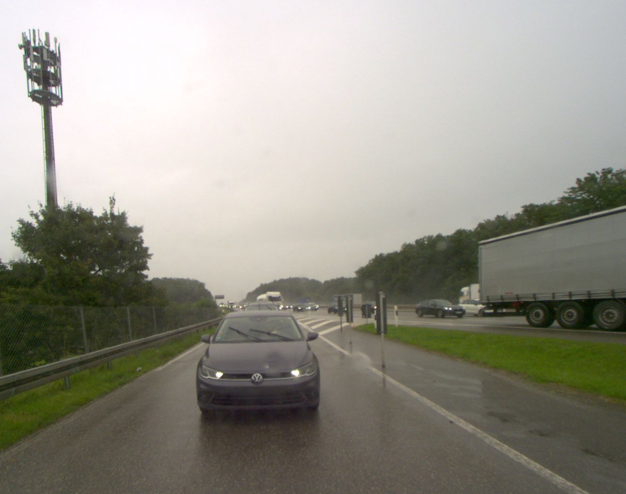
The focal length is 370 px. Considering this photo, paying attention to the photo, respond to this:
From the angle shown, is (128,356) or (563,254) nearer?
(128,356)

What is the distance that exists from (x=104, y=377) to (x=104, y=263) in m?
8.71

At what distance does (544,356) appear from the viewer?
966 cm

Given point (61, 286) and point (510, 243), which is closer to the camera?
point (61, 286)

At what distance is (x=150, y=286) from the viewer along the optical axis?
16319 mm

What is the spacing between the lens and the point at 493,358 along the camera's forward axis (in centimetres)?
993

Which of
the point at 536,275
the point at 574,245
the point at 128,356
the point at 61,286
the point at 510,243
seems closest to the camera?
the point at 128,356

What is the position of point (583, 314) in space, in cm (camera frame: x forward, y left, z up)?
(1426, -930, -251)

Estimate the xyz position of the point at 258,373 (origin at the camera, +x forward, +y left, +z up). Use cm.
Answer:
(452, 72, -162)

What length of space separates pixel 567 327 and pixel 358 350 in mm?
8117

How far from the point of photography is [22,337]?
12.5 metres

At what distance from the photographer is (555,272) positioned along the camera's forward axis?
15.5 metres

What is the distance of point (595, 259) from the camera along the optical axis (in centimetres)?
1421

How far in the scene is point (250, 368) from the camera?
4737mm

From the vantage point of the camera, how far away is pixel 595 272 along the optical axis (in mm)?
14149

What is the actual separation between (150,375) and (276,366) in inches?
231

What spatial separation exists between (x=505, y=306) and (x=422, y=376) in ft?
37.0

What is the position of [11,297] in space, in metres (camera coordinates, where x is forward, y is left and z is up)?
(12.68, 11.66, -1.84)

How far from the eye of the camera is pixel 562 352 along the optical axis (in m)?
9.81

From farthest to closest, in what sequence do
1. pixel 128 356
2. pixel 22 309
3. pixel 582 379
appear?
pixel 22 309 > pixel 128 356 > pixel 582 379

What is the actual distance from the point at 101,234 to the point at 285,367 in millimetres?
14412

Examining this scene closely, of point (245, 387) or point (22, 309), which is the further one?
point (22, 309)

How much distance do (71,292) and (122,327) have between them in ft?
7.81
